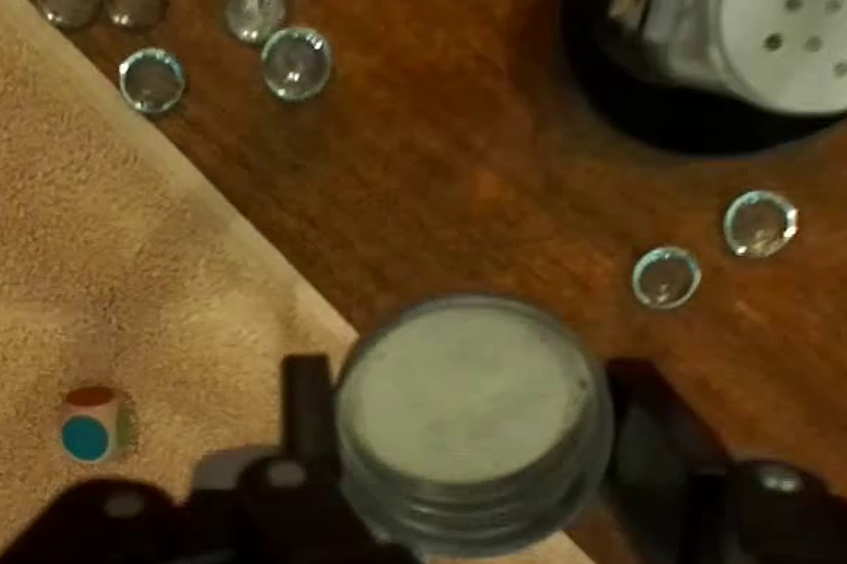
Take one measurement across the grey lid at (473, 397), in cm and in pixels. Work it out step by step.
Real size: about 4.5 cm
Opposite edges: (473, 295), (473, 557)
Size in the image = 557 - 295 = 262 px
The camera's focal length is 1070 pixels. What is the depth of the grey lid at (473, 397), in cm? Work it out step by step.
Depth = focal length * real size / size in the image = 1070 * 4.5 / 262 = 18.4 cm
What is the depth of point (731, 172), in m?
0.312
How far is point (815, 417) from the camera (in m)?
0.336
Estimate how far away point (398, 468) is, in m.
0.177
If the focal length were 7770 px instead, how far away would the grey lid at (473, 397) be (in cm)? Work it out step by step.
Depth = focal length * real size / size in the image = 7770 * 4.5 / 262 = 133.5 cm
